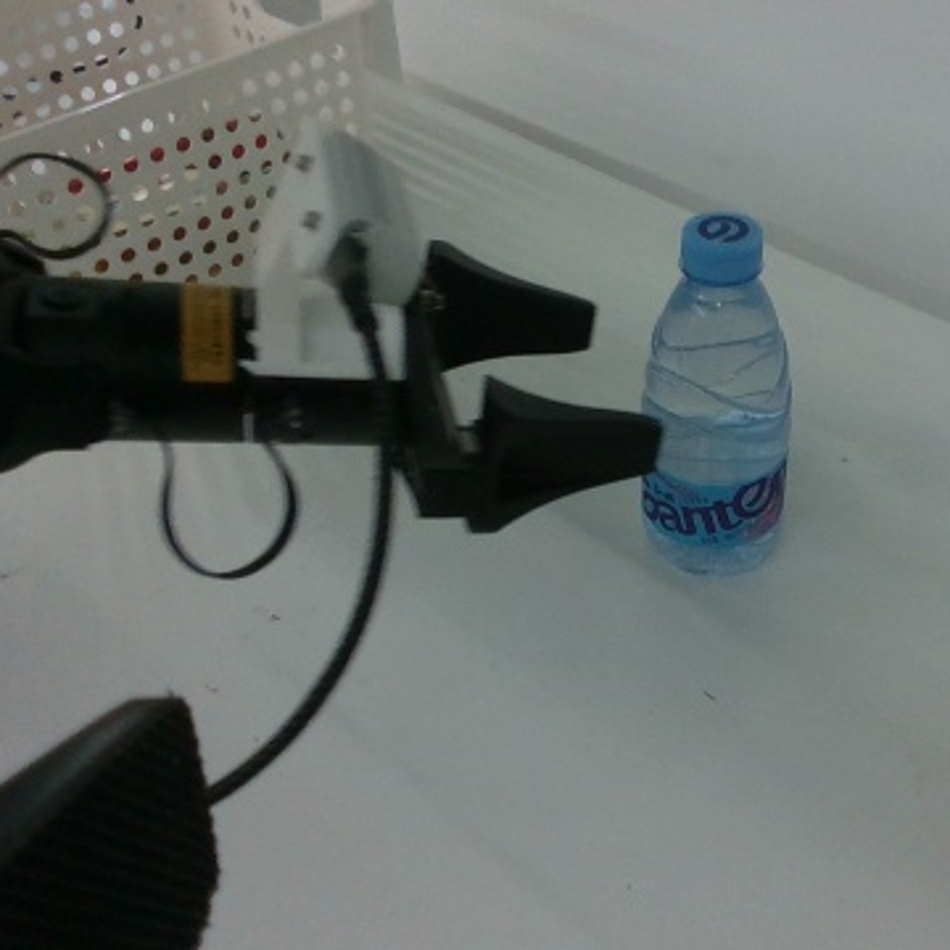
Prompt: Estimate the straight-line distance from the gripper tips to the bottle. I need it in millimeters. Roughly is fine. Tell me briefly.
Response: The bottle sits 364 mm from the gripper's fingertips.

